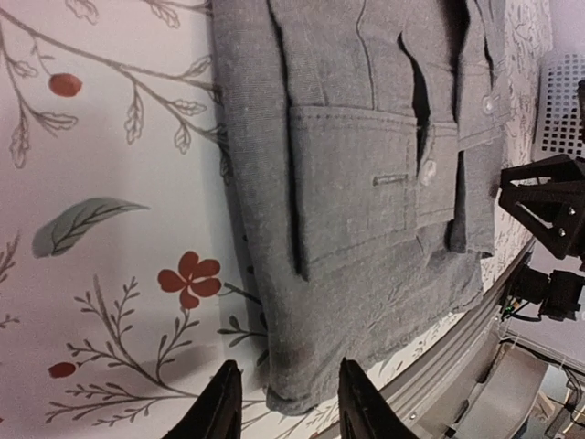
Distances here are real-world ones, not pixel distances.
Operator: how far between the spot at pixel column 462, row 302 and the spot at pixel column 123, row 97
Reply in plain English.
Robot: distance from the spot at pixel column 462, row 302 to the spot at pixel column 123, row 97 is roughly 22.1 cm
Operator: I need to know which is nearer the camera, the spot at pixel column 430, row 322 or the spot at pixel column 207, row 72. Reply in plain English.
Robot: The spot at pixel column 430, row 322 and the spot at pixel column 207, row 72 differ in depth, and the closer of them is the spot at pixel column 207, row 72.
Operator: For this image, is the camera closer to the spot at pixel column 405, row 239 or not, when compared with the spot at pixel column 462, row 302? True or false?
Robot: true
Operator: Please compute the straight-line distance between the spot at pixel column 260, row 132 and the spot at pixel column 430, row 322. Reply in plain English.
Robot: Going straight from the spot at pixel column 260, row 132 to the spot at pixel column 430, row 322 covers 15.2 cm.
Operator: Can you tell how far the spot at pixel column 397, row 146 is from the camera? Reply in plain English.
Robot: The camera is separated from the spot at pixel column 397, row 146 by 10.7 cm.
Operator: The spot at pixel column 123, row 97 is less than 10 cm from camera, true? True or false?
Robot: true
